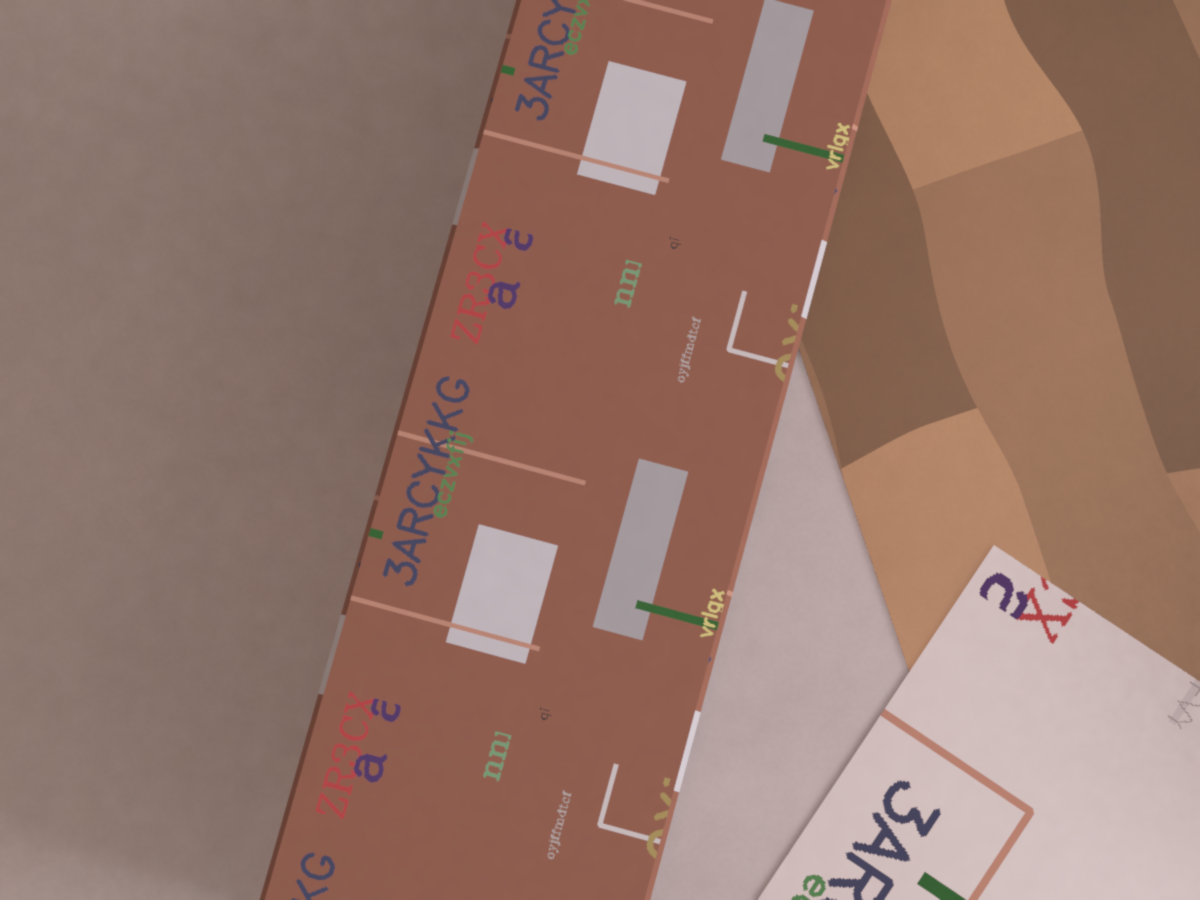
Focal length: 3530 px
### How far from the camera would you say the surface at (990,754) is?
about 65.9 cm

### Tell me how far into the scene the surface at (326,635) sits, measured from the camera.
about 66.4 cm

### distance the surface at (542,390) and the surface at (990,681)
about 18.1 cm

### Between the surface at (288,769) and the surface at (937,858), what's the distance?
about 12.2 cm

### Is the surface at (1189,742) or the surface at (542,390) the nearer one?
the surface at (542,390)

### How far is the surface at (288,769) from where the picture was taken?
about 66.0 cm

